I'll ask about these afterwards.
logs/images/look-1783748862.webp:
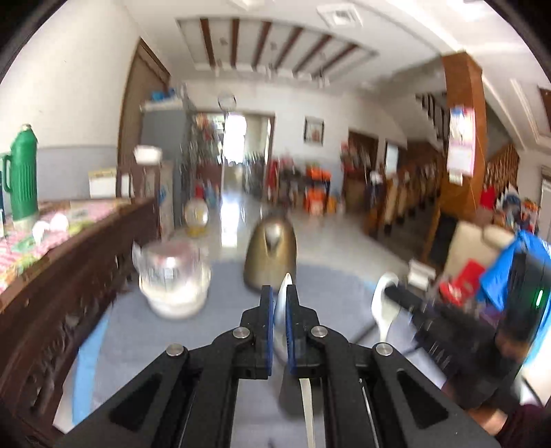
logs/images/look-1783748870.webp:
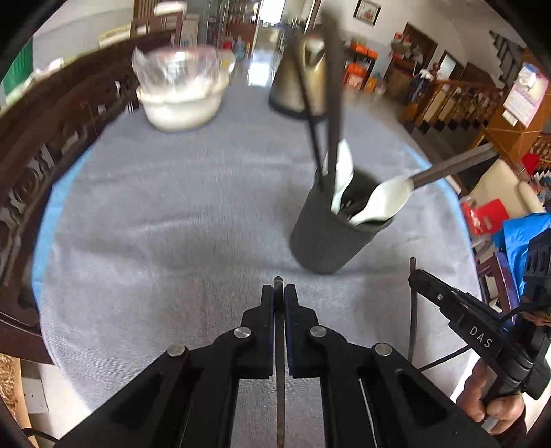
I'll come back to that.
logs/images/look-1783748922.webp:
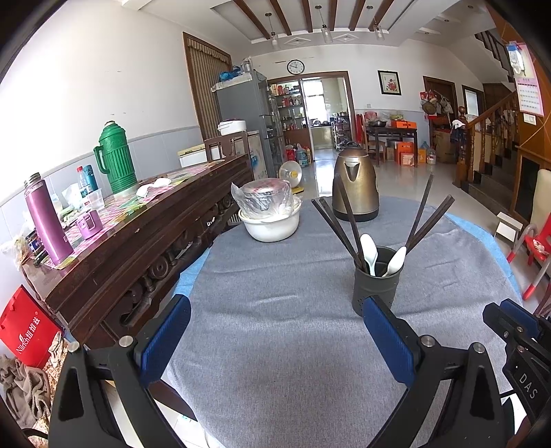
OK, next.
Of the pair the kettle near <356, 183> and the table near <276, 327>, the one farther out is the kettle.
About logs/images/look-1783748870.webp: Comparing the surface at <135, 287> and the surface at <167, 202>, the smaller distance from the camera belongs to the surface at <135, 287>.
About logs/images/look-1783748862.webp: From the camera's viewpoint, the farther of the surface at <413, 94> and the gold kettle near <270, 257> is the surface at <413, 94>.
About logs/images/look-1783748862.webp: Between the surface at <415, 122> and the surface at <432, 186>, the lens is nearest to the surface at <432, 186>.
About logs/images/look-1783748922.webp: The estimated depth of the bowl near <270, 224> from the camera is 0.54 metres.
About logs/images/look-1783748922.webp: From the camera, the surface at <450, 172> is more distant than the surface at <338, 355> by 2.51 metres.
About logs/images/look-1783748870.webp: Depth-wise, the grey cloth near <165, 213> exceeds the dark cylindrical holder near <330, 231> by 0.07 metres.
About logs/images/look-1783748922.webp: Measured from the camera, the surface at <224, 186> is 0.77 metres away.
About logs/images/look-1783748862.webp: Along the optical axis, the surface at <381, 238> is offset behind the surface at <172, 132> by 0.63 metres.
